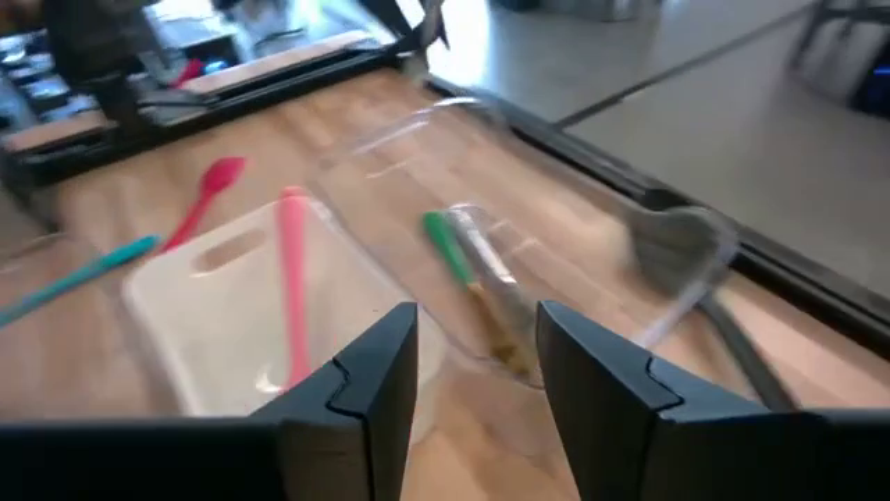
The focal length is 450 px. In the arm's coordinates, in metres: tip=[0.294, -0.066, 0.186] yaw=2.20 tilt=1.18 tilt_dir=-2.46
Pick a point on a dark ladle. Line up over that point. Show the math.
Dark ladle: pixel (679, 240)
Spot straight below the gripper: below the picture
Gap right in the picture ≈ 0.168 m
Gap up in the picture ≈ 0.218 m
Picture right, in the arm's axes = (cos(yaw), sin(yaw)) = (cos(2.20), sin(2.20)) = (-0.589, 0.808)
Picture up, in the arm's axes = (-sin(yaw), cos(yaw)) = (-0.808, -0.589)
Move = gap right × picture right + gap up × picture up = 0.168 × (-0.589, 0.808) + 0.218 × (-0.808, -0.589) = (-0.275, 0.007) m
New position = tip + move = (0.294, -0.066) + (-0.275, 0.007) = (0.019, -0.059) m
Length of the move = √((-0.275)² + 0.007²) = 0.275 m
Already lined up (within 0.02 m)? 0.275 ≥ 0.02, so no
